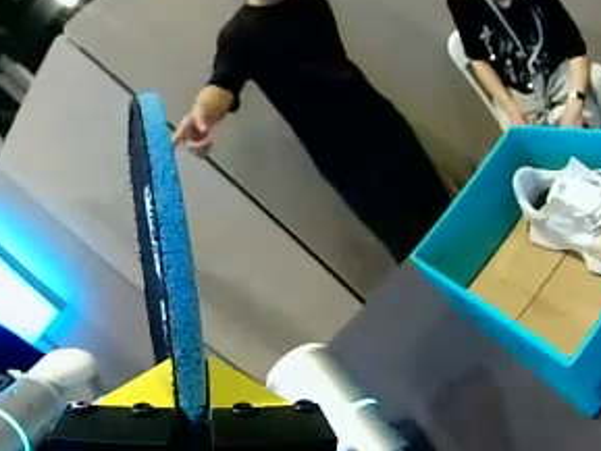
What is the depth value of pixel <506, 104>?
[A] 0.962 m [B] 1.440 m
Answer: [B]
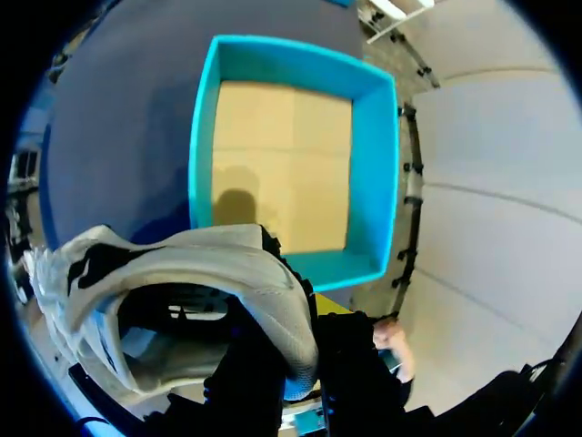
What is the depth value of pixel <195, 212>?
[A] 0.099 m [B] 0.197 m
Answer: [B]
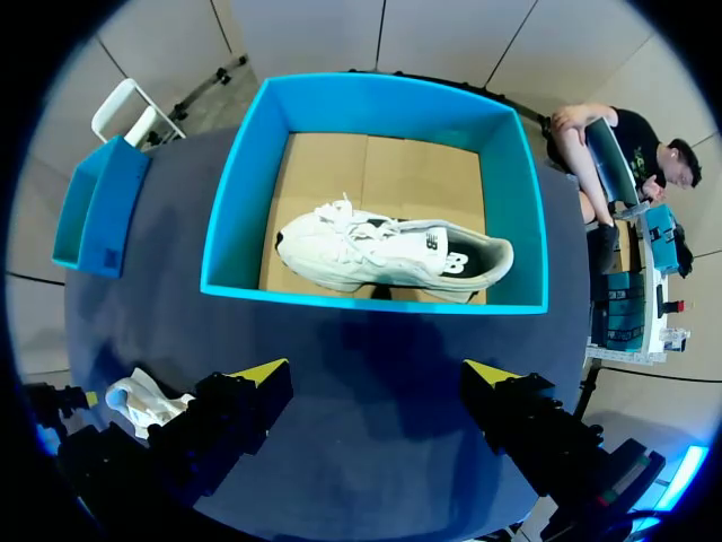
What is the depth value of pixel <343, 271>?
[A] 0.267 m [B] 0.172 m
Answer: [A]
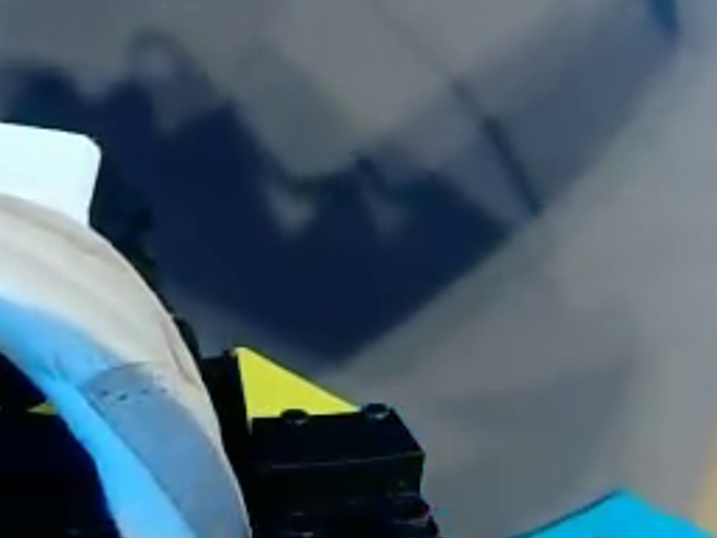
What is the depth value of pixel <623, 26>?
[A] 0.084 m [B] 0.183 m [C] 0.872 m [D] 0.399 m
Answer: [D]
